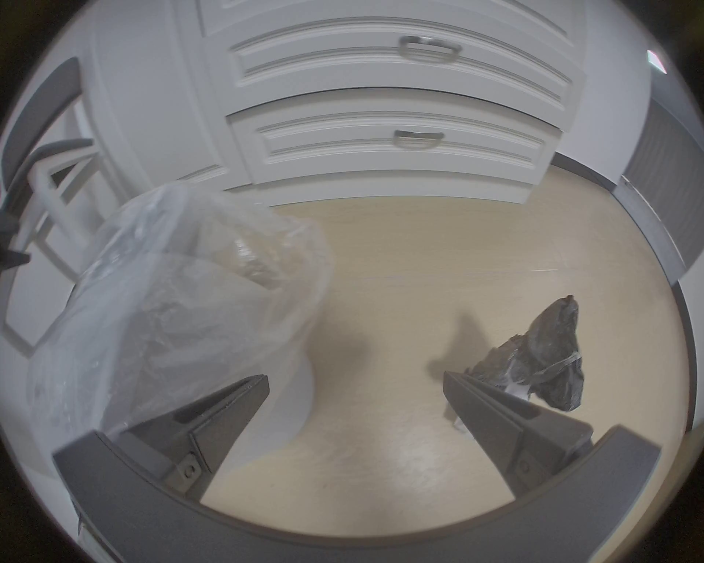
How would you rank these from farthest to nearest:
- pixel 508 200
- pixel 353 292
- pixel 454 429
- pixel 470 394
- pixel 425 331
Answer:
pixel 508 200
pixel 353 292
pixel 425 331
pixel 454 429
pixel 470 394

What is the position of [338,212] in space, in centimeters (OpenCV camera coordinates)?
(-3.3, -17.4, 45.7)

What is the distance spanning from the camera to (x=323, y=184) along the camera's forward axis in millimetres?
445

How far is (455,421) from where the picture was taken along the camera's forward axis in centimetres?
20.5

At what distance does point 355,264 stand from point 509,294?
1.011 feet

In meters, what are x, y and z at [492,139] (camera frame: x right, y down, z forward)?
(0.319, -0.324, 0.306)

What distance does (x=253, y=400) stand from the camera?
0.074m

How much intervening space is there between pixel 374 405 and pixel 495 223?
49.9 centimetres

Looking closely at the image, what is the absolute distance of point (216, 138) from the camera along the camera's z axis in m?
0.307

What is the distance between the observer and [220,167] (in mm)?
373

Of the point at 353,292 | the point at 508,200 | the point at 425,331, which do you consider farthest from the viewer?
the point at 508,200

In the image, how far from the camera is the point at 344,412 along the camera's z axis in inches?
9.00

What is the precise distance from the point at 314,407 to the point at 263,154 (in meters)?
0.508

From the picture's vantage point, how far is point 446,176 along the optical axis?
0.412 meters

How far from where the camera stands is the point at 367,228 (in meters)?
0.418

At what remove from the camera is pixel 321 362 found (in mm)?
272

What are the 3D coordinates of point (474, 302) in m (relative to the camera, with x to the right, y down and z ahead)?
(0.215, 0.037, 0.301)

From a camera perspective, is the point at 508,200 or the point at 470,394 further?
the point at 508,200

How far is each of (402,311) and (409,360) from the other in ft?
0.259

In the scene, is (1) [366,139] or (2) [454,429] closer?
(2) [454,429]

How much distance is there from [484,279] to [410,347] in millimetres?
205

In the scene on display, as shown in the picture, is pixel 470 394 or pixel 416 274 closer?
pixel 470 394

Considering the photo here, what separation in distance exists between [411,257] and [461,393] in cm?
31.4
